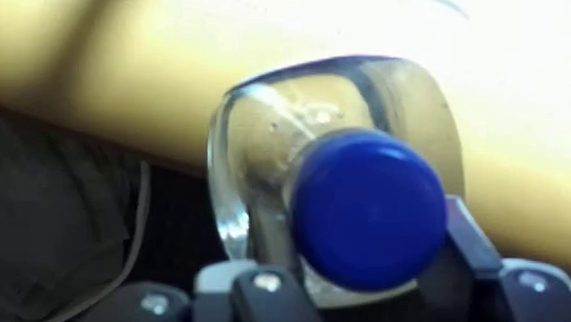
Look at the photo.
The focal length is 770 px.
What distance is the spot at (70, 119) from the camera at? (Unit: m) 0.371 meters.
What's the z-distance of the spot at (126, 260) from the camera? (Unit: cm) Close to 84.1 centimeters.
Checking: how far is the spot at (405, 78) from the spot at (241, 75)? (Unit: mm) That's roughly 180 millimeters.
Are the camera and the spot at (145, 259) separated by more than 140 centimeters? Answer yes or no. No
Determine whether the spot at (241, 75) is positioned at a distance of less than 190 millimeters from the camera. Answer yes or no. No
